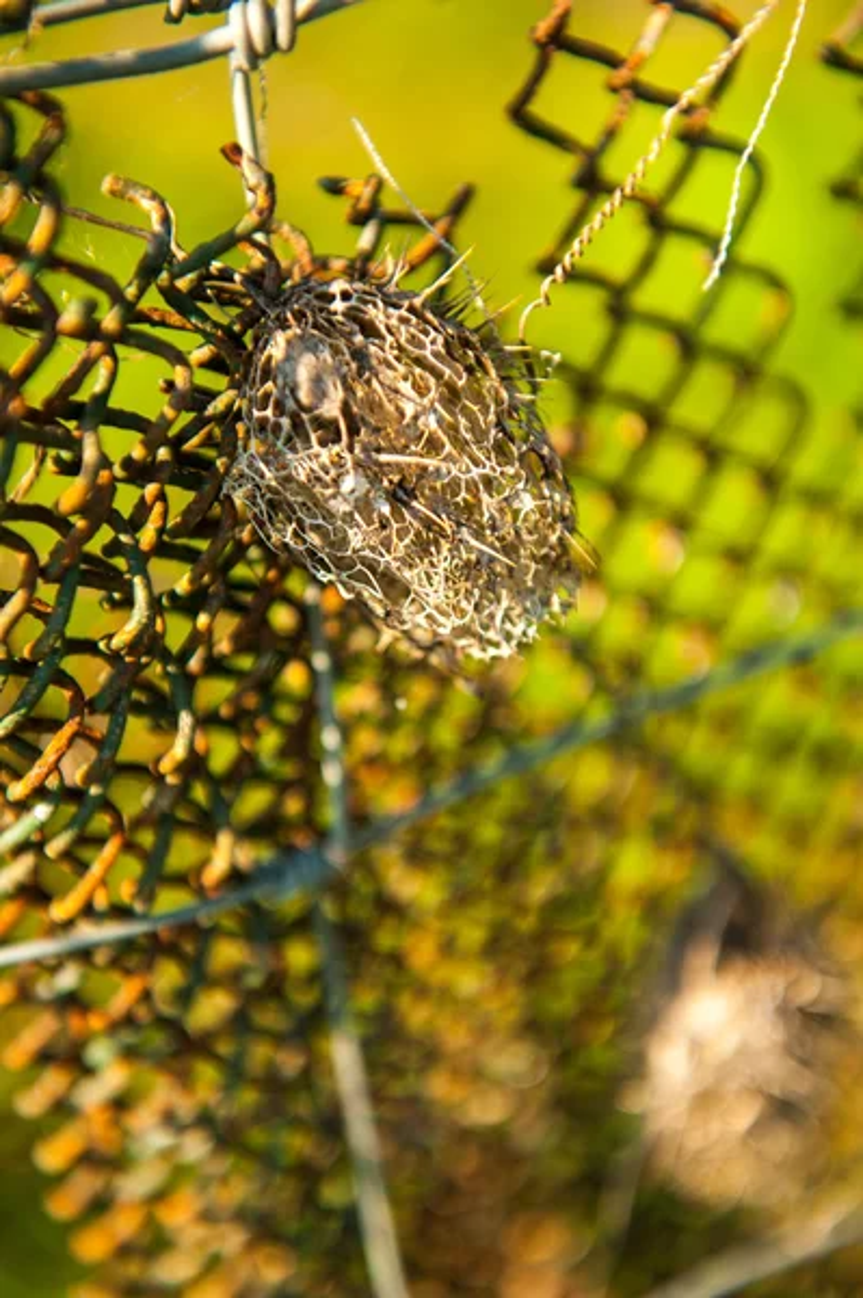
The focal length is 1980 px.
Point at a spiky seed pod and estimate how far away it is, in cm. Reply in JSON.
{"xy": [407, 466], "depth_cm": 22.3}
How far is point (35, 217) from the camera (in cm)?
21.0
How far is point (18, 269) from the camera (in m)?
0.207
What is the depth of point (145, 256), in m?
0.211
